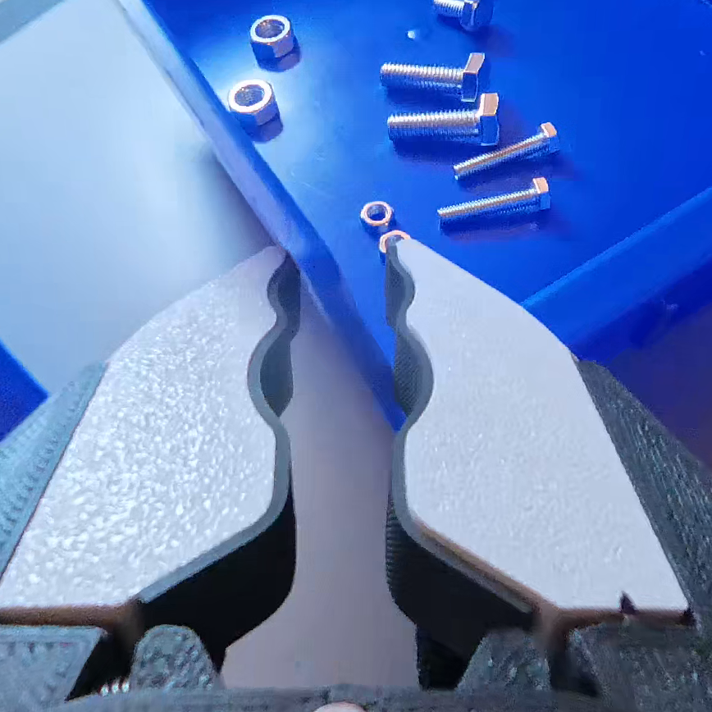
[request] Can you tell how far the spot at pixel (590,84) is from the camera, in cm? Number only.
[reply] 22.7
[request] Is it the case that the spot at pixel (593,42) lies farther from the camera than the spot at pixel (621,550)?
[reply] Yes
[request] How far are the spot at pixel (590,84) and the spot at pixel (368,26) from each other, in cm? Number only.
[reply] 9.0
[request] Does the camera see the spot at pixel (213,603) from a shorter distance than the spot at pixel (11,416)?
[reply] Yes
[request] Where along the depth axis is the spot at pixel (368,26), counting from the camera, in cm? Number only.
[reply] 25.4
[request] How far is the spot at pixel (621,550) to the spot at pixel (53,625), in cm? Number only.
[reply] 5.7
